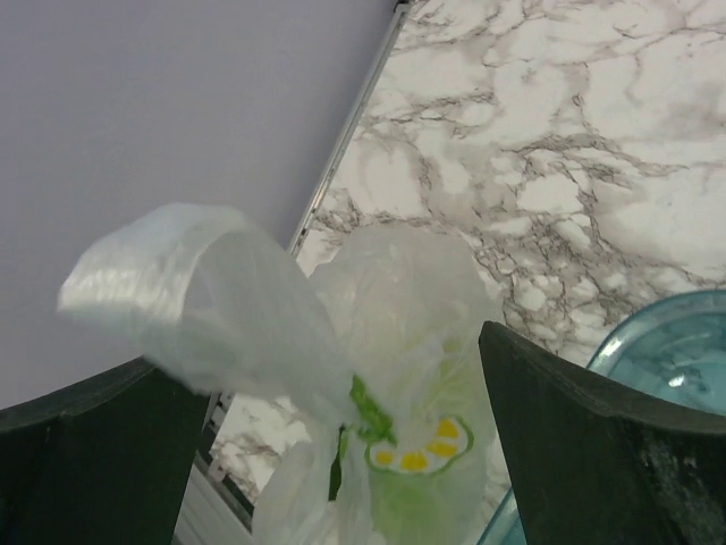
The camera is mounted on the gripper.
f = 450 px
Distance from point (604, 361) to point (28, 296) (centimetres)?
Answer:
49.9 centimetres
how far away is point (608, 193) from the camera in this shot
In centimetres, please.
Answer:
38.5 centimetres
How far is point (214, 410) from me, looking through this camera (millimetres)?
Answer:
628 millimetres
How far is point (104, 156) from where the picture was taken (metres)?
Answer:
0.427 metres
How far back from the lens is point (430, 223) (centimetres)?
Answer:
47.9 centimetres
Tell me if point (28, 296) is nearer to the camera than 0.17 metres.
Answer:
no
